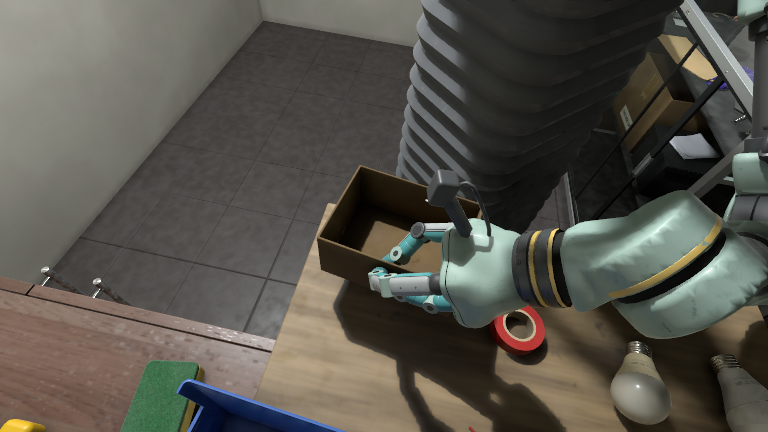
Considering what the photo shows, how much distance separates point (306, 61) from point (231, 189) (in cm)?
112.1

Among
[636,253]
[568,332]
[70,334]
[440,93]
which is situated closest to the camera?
[636,253]

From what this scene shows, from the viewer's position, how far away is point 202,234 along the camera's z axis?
5.066ft

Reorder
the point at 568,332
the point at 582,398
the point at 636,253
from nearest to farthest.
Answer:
the point at 636,253 < the point at 582,398 < the point at 568,332

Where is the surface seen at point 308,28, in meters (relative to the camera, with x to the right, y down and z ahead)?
(-0.540, -1.340, 2.615)

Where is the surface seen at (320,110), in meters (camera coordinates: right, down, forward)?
(-0.362, -0.601, 2.084)

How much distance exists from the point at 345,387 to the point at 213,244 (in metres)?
1.296

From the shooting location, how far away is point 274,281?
4.730 ft

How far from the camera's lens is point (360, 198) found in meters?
0.504

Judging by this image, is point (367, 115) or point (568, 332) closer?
point (568, 332)

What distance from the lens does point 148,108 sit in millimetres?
1722

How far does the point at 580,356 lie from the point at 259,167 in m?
1.642

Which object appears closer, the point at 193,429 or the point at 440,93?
the point at 193,429

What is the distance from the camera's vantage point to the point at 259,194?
169.3 centimetres

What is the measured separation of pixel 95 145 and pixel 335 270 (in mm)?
1571

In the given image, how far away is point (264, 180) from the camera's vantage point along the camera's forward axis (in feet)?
5.726

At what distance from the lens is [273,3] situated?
252.4cm

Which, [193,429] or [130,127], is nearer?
[193,429]

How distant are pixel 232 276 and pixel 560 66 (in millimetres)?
1331

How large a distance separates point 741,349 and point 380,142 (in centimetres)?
166.6

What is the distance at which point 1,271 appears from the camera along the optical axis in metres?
1.225

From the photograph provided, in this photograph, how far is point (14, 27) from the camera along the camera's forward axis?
111.9cm

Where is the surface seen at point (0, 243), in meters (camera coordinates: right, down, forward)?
(-1.263, 0.091, 1.204)
